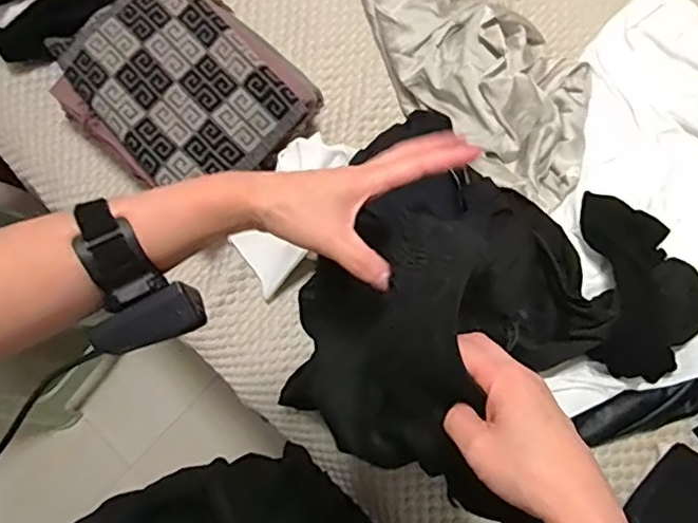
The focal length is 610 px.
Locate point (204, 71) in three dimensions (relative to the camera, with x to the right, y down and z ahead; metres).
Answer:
(-0.189, -0.251, 0.835)

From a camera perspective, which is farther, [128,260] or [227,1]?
[227,1]

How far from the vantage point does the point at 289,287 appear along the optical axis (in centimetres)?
87.4

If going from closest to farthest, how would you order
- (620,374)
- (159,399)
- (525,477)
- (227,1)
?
(525,477)
(620,374)
(227,1)
(159,399)

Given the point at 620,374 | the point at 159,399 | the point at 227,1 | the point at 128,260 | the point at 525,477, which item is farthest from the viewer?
the point at 159,399

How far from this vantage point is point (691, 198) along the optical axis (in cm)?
80.7

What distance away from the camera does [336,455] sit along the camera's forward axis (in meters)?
0.852

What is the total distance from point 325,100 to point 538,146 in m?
0.330

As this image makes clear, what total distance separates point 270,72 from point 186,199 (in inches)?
17.76

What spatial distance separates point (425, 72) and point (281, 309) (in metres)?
0.385

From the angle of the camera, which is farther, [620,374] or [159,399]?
[159,399]

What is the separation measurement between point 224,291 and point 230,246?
6.5cm

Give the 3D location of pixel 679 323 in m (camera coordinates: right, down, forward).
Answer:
(0.417, 0.079, 0.743)

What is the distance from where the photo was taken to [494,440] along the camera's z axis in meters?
0.326

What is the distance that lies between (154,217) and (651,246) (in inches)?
25.76

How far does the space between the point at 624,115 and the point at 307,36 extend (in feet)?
1.611

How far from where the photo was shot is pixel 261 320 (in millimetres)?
887

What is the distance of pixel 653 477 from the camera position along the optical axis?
73.5cm

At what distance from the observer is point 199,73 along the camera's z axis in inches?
32.92

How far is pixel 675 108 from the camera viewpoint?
848 mm

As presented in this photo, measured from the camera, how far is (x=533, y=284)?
71.9 cm

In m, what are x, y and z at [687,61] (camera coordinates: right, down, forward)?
(0.498, -0.293, 0.868)

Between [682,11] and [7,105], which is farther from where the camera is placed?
[7,105]
